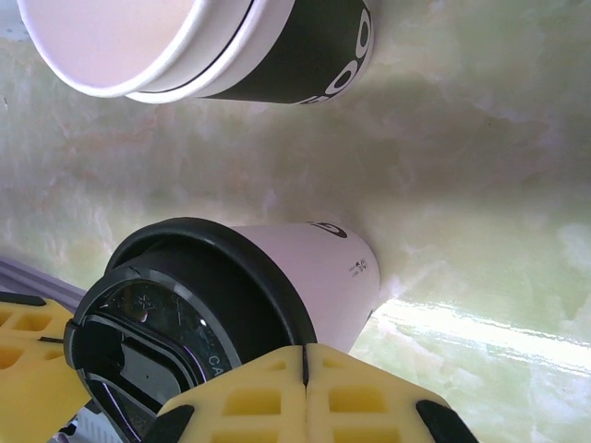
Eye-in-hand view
The distance between the camera and point (410, 388) comes out to 0.068 meters.
The scene depth at point (46, 267) is 0.381 meters.
Looking at point (122, 361) and point (46, 320), the camera sits closer to point (122, 361).
Between point (459, 298) and point (561, 232), the nearer to the camera turns out to be point (561, 232).
The direct distance between point (46, 267) and point (46, 320) works out to 0.297 meters.
As the crow flies, point (122, 361) to point (561, 232) is 0.179 meters.
Going straight from point (410, 388) to point (563, 118) covers 0.140 meters.
